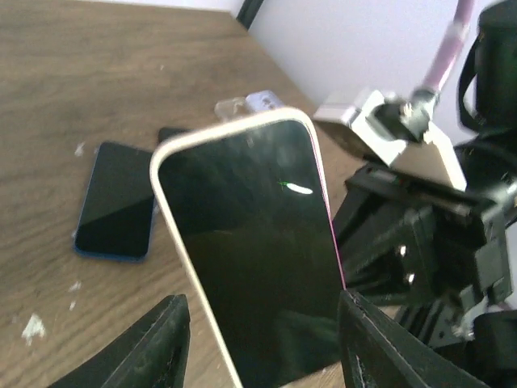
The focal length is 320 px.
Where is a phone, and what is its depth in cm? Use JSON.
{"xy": [257, 250], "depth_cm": 15.0}
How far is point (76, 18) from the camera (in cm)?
48.4
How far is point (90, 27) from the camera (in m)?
0.488
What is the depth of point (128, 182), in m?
0.364
